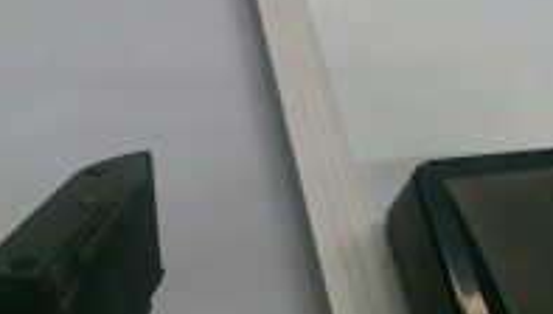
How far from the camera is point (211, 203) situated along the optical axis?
0.174 meters

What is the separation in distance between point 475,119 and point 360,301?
0.076 metres

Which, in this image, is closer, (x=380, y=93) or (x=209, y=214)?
(x=209, y=214)

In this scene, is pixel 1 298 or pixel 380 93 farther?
pixel 380 93

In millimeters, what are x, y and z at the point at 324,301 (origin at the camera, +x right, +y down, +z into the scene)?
(13, 38, 158)

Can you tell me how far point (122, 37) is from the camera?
20.4 centimetres

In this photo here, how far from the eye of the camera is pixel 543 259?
0.129 metres

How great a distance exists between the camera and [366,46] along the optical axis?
0.203 metres

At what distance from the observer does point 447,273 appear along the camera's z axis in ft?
0.424

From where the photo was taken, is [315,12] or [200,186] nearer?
[200,186]

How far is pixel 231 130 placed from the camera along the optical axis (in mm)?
189

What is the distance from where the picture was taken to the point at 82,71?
7.70 inches

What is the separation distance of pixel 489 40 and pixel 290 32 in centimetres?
7.1

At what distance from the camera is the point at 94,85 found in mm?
193

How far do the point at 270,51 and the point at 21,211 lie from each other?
0.086 metres

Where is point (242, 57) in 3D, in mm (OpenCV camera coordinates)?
(-11, -33, 205)

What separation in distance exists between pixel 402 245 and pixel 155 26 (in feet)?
0.371
